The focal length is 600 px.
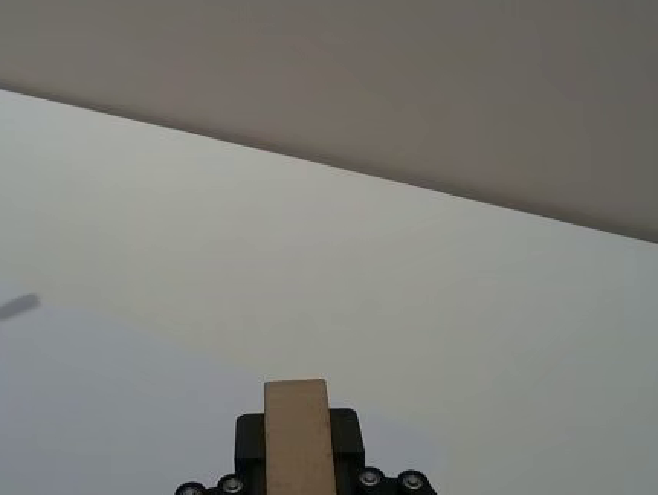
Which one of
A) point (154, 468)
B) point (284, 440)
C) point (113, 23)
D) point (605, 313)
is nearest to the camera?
point (284, 440)

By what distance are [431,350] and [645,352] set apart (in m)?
0.102

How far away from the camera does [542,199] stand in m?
0.373

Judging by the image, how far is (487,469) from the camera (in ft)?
0.774

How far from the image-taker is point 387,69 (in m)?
0.355

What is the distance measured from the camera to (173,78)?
15.88 inches

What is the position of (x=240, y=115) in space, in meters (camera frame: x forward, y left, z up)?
(0.404, 0.060, 0.088)

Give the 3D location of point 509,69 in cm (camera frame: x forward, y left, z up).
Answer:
(33.4, -9.6, 9.5)

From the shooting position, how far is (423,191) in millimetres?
380

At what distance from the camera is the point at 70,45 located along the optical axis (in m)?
0.412

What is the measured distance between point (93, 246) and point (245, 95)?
0.475 ft

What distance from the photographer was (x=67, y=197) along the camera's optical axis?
349 mm

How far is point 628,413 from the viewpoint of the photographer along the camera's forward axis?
0.264 meters

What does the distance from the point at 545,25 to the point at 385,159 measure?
0.118m

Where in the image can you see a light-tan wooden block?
(301, 466)

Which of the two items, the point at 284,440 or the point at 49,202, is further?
the point at 49,202

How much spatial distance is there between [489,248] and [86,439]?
0.230m
